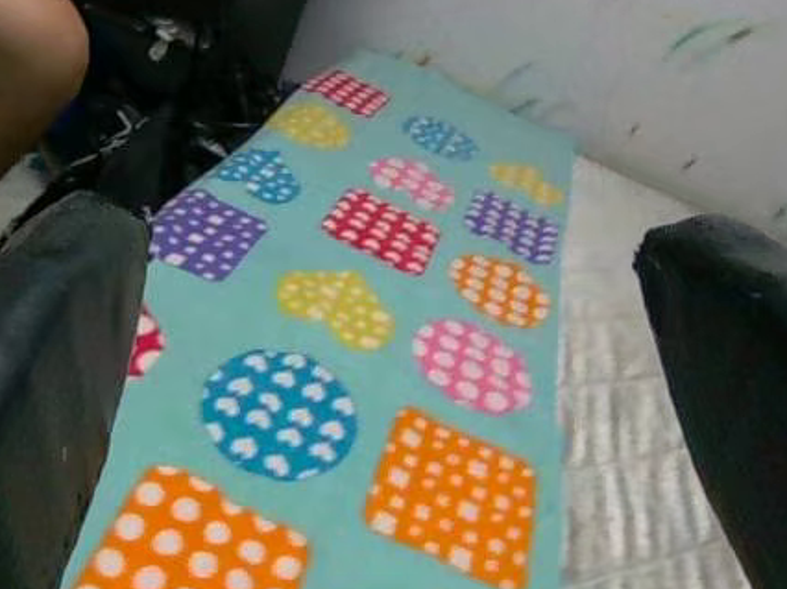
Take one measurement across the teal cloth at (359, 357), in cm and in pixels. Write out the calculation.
Physical size ≈ 37.8 cm
Opposite edges: (154, 317), (554, 396)
Size in the image = √((554 − 154)² + (396 − 317)²) = 408 px
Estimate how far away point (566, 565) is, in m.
0.555
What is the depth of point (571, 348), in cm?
80.1
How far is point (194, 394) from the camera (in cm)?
56.3
